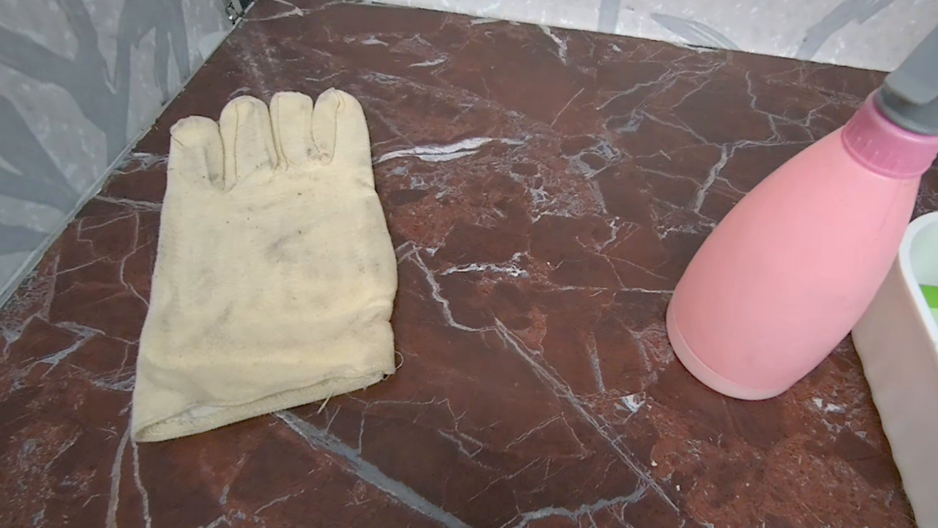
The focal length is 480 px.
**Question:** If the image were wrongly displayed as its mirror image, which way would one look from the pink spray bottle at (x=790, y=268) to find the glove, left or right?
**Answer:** right

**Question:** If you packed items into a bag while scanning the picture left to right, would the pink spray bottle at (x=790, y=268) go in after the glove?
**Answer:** yes

